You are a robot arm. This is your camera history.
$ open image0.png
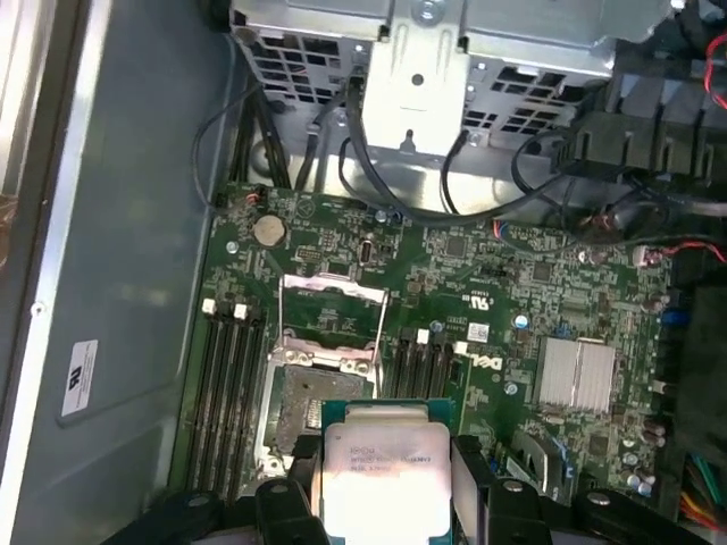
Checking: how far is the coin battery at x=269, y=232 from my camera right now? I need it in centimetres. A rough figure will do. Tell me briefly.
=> About 29 centimetres from the camera.
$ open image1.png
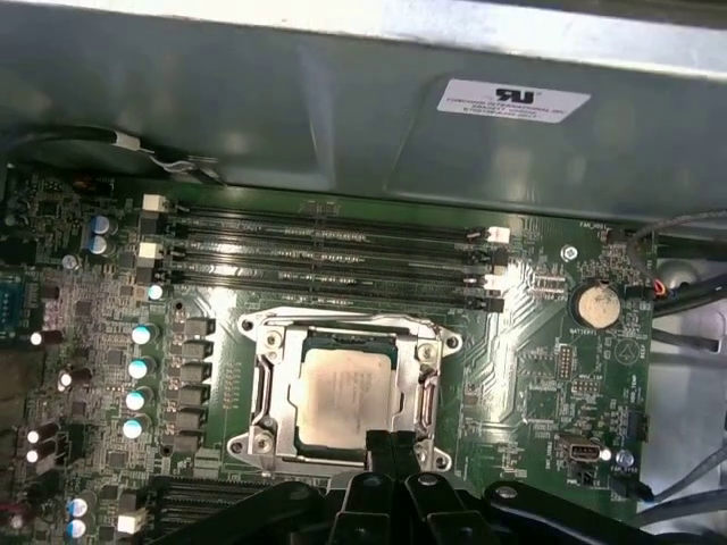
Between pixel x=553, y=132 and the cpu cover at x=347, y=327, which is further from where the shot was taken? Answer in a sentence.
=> The cpu cover at x=347, y=327 lies farther out.
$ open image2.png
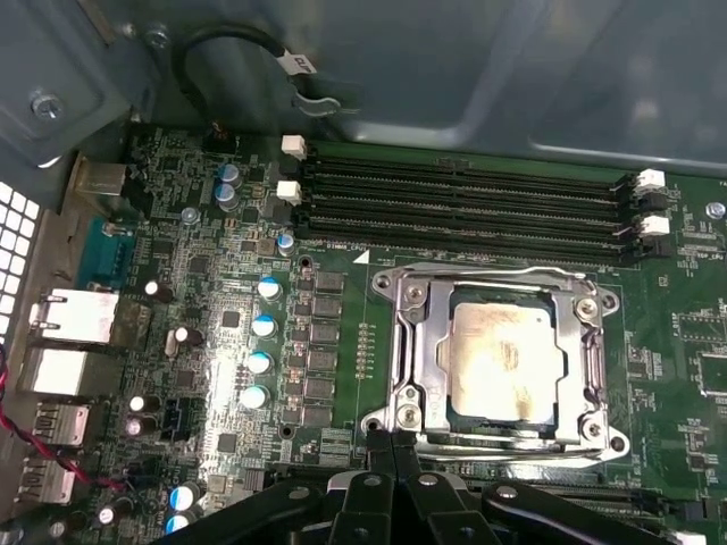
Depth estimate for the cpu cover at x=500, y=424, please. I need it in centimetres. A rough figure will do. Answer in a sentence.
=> The cpu cover at x=500, y=424 sits about 17 centimetres away.
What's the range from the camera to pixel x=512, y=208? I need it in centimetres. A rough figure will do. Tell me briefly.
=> Around 19 centimetres.
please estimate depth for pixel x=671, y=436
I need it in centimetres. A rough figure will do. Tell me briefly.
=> Looks like 17 centimetres.
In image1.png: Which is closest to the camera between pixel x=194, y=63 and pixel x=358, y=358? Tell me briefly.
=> Pixel x=194, y=63, by the look of it.
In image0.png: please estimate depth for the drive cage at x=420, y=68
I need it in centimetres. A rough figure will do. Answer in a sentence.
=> It's 22 centimetres away.
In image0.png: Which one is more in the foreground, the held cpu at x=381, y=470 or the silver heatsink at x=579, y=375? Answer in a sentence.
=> It looks like the held cpu is nearer.
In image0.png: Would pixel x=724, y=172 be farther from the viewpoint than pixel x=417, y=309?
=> no
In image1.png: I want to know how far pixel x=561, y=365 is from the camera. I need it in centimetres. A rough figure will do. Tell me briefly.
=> Close to 21 centimetres.
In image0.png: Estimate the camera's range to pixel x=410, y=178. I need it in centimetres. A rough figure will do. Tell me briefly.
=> Roughly 31 centimetres from the viewpoint.
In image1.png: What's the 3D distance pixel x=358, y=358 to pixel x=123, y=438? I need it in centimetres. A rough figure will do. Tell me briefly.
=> Just about 11 centimetres.
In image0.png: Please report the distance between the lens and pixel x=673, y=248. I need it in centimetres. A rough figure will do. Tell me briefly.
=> Somewhere near 29 centimetres.
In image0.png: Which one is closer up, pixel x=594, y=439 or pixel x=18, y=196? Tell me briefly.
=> Looks like pixel x=18, y=196.
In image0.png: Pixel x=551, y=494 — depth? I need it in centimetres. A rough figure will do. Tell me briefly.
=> Around 22 centimetres.
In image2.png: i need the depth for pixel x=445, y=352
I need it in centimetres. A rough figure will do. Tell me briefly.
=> Depth: 17 centimetres.
